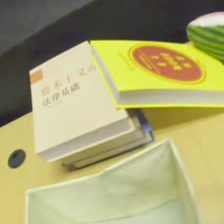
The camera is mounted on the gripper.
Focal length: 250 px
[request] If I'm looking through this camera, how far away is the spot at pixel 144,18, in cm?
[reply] Estimated at 64.3cm.
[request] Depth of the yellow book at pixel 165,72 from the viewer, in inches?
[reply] It's 16.4in away.
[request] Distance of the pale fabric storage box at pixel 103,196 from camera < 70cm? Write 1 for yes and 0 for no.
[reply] 1
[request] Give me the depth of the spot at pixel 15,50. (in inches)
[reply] The spot at pixel 15,50 sits about 23.7in away.
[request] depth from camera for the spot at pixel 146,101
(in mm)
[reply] The camera is 388mm from the spot at pixel 146,101.
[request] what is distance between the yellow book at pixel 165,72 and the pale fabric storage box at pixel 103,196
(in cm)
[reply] They're about 24.4cm apart.
